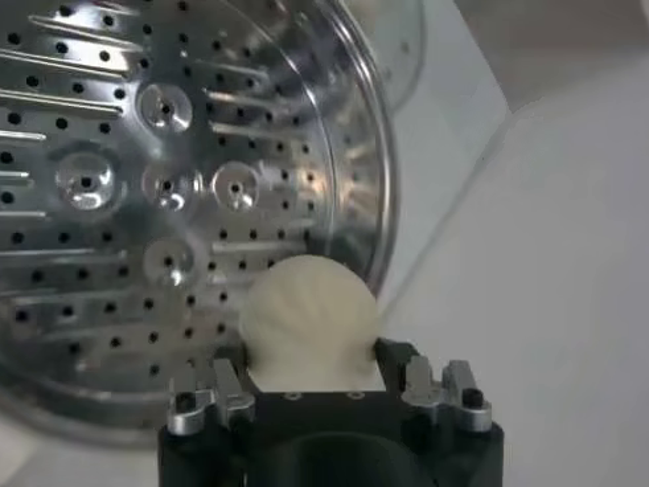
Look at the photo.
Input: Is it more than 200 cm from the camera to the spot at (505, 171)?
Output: No
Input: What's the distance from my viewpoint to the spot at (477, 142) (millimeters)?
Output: Roughly 714 mm.
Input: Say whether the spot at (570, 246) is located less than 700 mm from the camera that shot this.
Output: Yes
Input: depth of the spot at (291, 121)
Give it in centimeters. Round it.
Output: 34 cm or so.
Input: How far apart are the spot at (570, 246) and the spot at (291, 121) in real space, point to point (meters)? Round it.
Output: Best guess: 0.36 m.
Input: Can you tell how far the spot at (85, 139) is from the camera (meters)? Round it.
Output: It's 0.26 m away.
